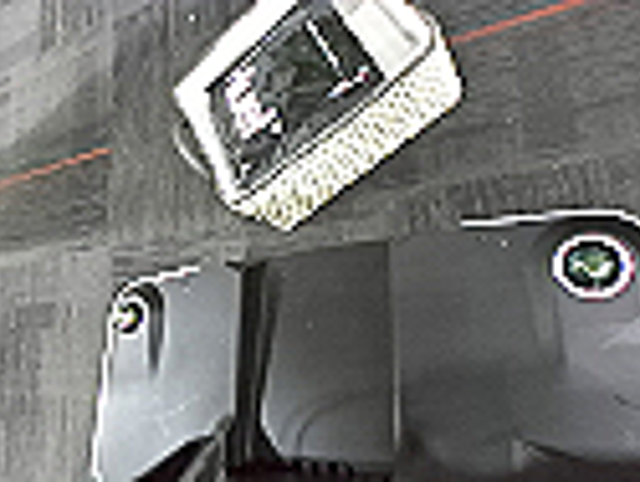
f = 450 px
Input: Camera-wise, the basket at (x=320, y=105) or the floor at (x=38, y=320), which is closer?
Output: The basket
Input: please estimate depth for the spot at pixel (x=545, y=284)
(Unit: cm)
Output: 40.0 centimetres
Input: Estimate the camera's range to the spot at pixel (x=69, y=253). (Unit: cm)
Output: 109.8 centimetres
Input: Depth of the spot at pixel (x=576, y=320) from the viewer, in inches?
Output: 15.0 inches
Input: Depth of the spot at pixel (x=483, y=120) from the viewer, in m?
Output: 0.728 metres
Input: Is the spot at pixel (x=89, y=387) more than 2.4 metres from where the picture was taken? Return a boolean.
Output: False
